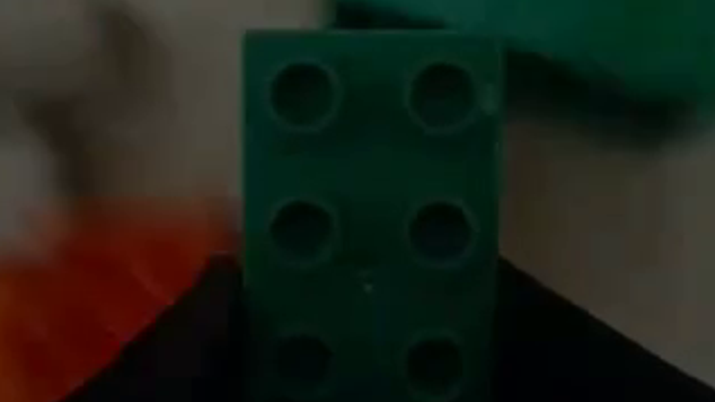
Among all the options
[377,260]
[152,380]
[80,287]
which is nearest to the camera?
[152,380]

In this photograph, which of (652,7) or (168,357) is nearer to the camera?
(168,357)

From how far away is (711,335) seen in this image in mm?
141

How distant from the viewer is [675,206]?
140 millimetres

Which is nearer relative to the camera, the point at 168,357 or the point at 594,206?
the point at 168,357

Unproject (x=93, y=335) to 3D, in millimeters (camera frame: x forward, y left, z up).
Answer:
(124, 46, -23)

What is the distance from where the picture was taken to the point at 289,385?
0.089 m

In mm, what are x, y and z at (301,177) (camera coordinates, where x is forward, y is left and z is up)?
(88, 7, 3)

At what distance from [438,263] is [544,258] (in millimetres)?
59

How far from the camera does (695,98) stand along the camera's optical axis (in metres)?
0.111

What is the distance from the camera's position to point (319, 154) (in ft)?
0.288

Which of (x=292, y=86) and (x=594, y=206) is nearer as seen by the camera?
(x=292, y=86)

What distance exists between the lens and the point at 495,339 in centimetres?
9.1

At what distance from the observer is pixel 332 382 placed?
89 mm

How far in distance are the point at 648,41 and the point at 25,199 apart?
0.352 ft

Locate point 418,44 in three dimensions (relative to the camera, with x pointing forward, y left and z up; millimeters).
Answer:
(86, -7, 19)

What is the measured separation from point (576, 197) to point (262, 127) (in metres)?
0.075

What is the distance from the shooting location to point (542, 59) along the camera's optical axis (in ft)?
0.370

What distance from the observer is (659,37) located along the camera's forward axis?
0.356 feet

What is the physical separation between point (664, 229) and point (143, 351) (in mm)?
103

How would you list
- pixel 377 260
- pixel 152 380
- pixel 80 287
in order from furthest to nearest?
1. pixel 80 287
2. pixel 377 260
3. pixel 152 380

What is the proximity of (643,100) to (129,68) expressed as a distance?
0.308 ft

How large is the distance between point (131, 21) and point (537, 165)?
0.276 ft
